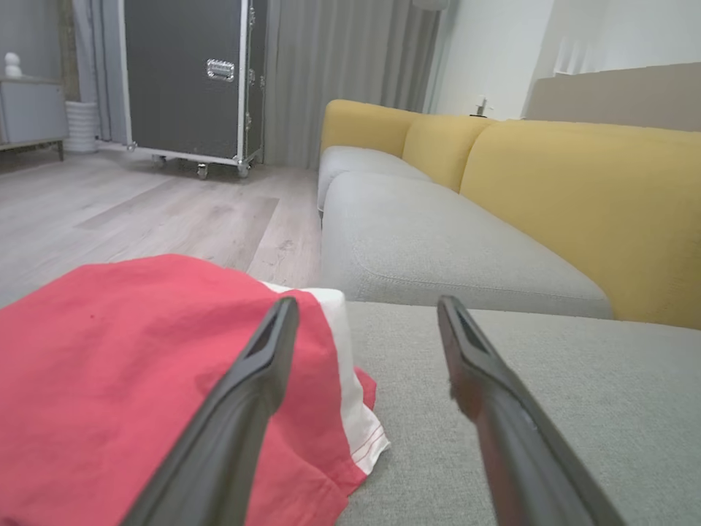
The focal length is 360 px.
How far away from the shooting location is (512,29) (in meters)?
1.90

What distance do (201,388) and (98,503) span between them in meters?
0.05

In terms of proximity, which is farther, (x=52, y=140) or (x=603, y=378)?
(x=52, y=140)

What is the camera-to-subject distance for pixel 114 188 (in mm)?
1970

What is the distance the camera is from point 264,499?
0.485 ft

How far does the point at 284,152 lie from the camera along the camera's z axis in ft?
11.34

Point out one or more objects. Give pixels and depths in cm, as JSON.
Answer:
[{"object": "garment", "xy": [104, 380], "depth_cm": 16.5}]

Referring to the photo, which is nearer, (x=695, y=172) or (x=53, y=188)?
(x=695, y=172)

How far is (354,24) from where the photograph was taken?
123.65 inches

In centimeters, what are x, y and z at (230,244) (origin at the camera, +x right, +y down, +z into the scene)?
(-49.4, -7.5, 150.3)

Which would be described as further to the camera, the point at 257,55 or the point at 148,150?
the point at 257,55

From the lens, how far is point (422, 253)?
0.68 m

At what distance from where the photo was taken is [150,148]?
2337 millimetres

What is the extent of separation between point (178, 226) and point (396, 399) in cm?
157.8

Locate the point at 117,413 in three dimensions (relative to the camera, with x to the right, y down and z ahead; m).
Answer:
(-0.102, 0.066, 0.155)

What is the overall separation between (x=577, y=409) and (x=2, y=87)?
106.14 inches

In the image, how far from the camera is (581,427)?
0.26 meters

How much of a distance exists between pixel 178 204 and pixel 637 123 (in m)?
1.97
